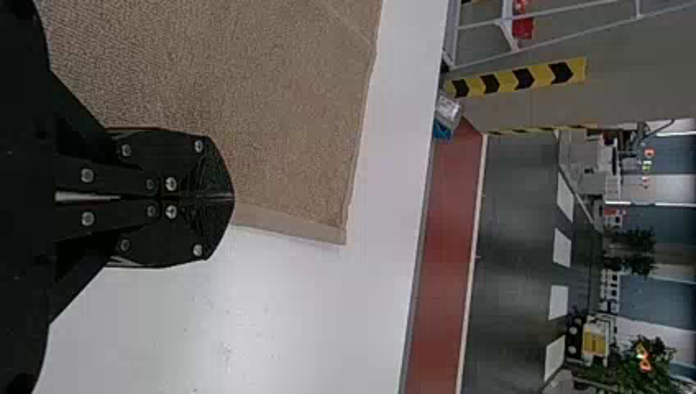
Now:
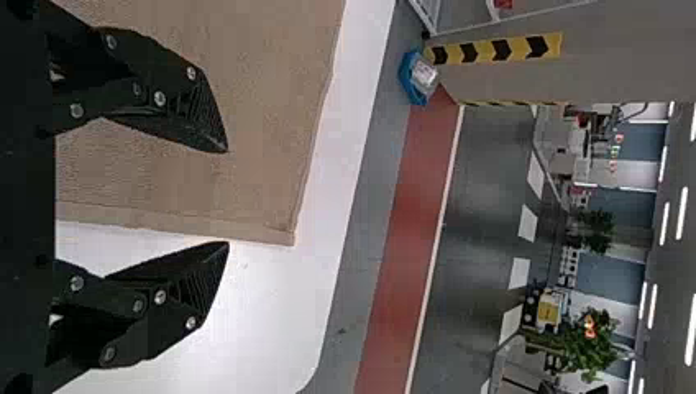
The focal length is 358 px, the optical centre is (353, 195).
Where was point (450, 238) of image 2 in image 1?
[483, 268]
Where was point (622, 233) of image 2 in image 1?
[665, 252]
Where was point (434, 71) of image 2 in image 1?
[456, 104]
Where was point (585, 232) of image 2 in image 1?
[623, 253]
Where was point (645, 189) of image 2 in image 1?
[684, 203]
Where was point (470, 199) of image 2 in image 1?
[500, 227]
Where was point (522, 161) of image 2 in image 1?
[550, 185]
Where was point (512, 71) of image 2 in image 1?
[537, 98]
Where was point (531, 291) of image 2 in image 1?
[572, 320]
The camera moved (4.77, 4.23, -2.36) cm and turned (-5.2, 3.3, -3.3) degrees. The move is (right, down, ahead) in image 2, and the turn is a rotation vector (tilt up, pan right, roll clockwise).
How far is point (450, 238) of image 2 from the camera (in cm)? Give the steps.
In image 1: (483, 268)
Lens distortion: small
Without the rotation = (483, 268) rotated by (5.2, -3.3, 3.3) degrees = (455, 240)
Disparity in x = 455 - 450 = 5 px, too small to triangulate
Depth ≈ 328.1 cm
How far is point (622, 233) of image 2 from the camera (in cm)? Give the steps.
In image 1: (665, 252)
Lens distortion: small
Without the rotation = (665, 252) rotated by (5.2, -3.3, 3.3) degrees = (624, 233)
Disparity in x = 624 - 622 = 2 px, too small to triangulate
Depth ≈ 1246.4 cm
